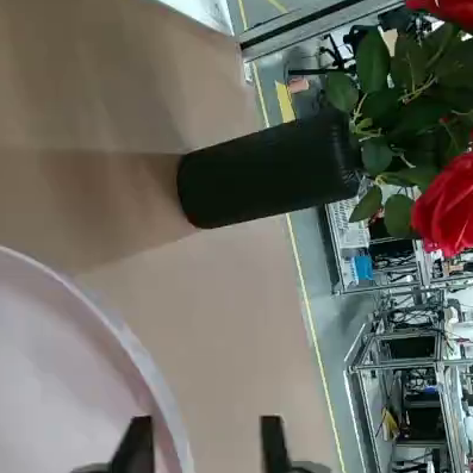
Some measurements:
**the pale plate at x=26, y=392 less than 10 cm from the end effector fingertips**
Yes.

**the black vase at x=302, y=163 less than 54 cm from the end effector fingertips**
Yes.

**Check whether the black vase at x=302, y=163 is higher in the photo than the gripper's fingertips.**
Yes.

